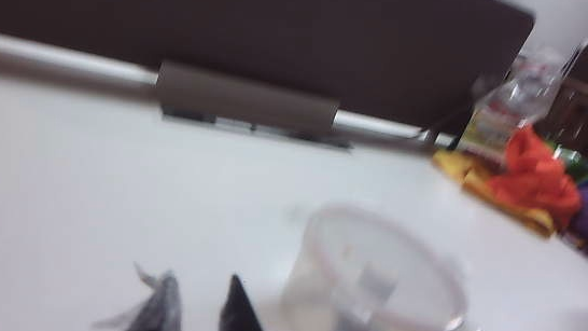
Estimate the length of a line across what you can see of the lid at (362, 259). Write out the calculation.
Actual span ~ 15.9 cm
Edges: (306, 231), (464, 310)
Span in the image = sqrt((464 - 306)**2 + (310 - 231)**2) = 177 px
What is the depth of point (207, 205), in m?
0.581
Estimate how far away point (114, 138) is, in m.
0.646
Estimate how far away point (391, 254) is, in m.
0.508
